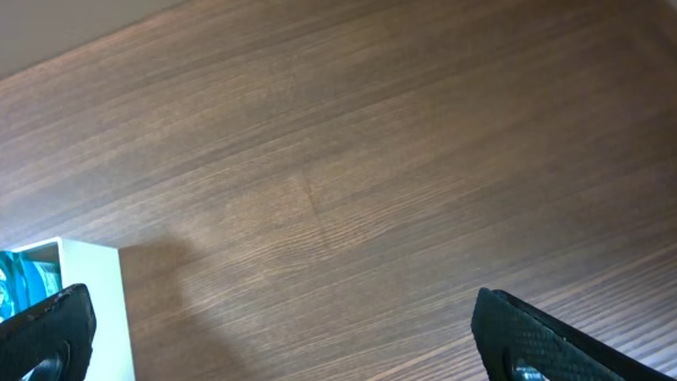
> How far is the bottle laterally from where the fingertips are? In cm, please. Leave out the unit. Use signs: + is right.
-22.0
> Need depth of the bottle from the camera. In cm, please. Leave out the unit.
31.1
